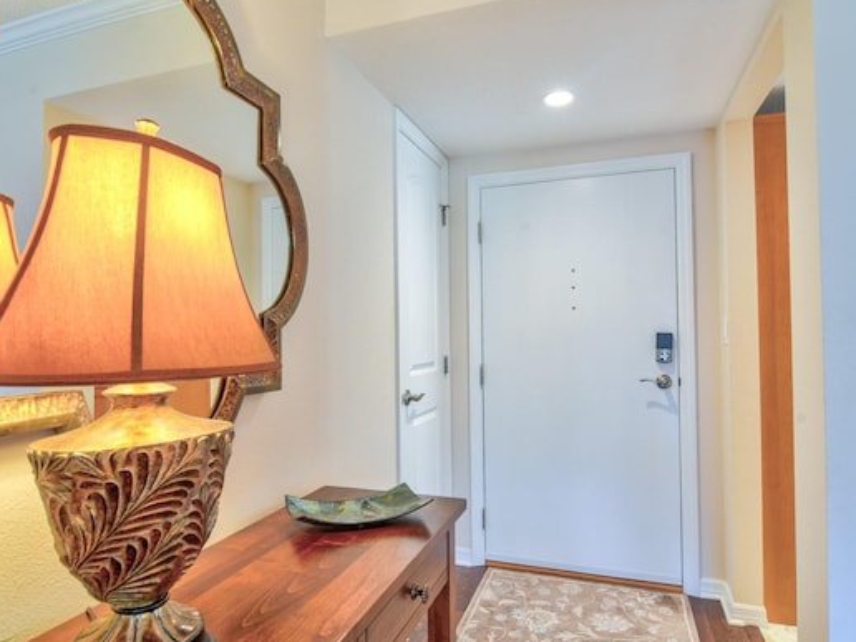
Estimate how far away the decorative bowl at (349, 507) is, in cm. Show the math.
Edges: (288, 513), (432, 497)
True size: about 34.3 cm
Size in the image = sqrt((432 - 288)^2 + (513 - 497)^2) = 145 px
Focal length: about 550 px
Distance from the camera = focal length * true size / size in the image = 550 * 34.3 / 145 = 130.1 cm
